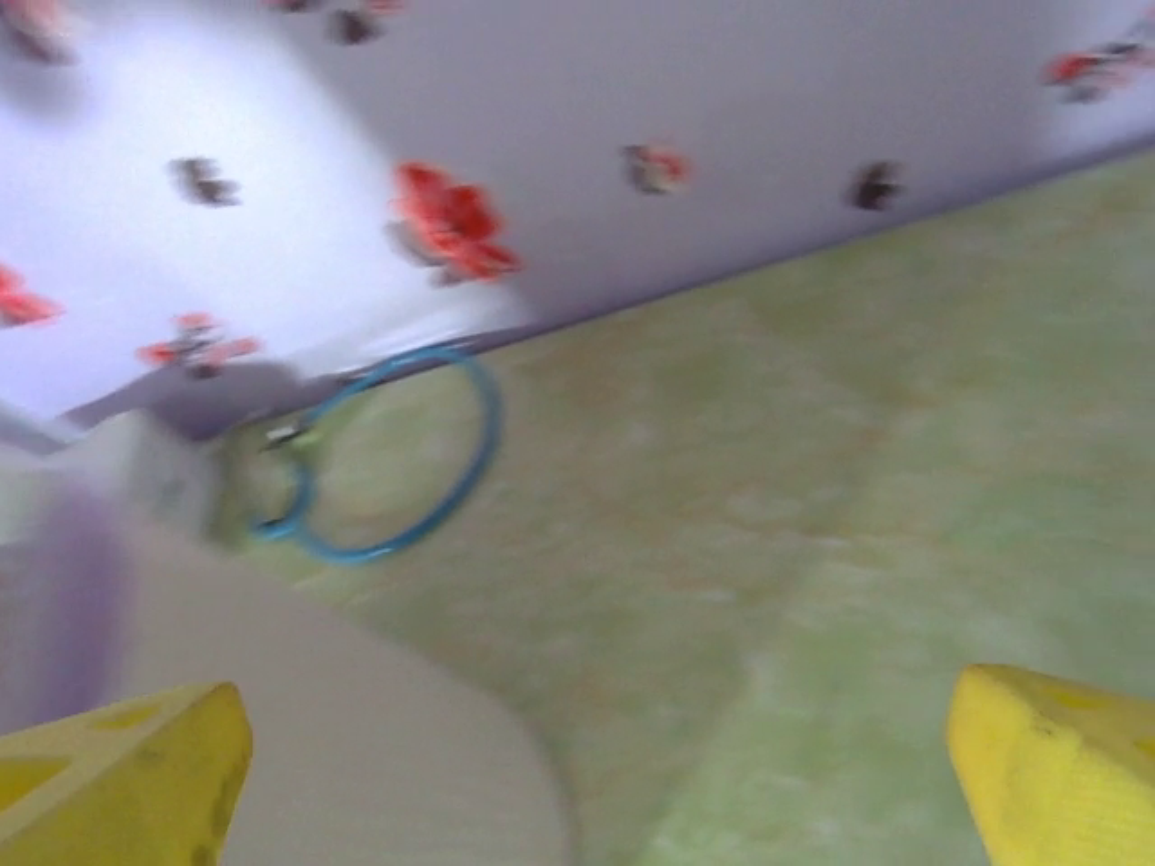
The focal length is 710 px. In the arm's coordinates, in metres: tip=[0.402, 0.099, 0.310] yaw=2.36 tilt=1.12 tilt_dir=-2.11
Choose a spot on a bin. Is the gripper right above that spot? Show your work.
Bin: pixel (325, 722)
Going straight down, the gripper lands: below the image
Gap right in the image ≈ -0.157 m
Gap up in the image ≈ 0.039 m
Image right, in the arm's axes = (cos(yaw), sin(yaw)) = (cos(2.36), sin(2.36)) = (-0.710, 0.704)
Image up, in the arm's axes = (-sin(yaw), cos(yaw)) = (-0.704, -0.710)
Move = gap right · image right + gap up · image up = -0.157 · (-0.710, 0.704) + 0.039 · (-0.704, -0.710) = (0.084, -0.138) m
Goal = tip + move = (0.402, 0.099) + (0.084, -0.138) = (0.486, -0.039) m
Distance to move = √(0.084² + (-0.138)²) = 0.162 m
Lined up (within 0.02 m)? 0.162 ≥ 0.02, so no
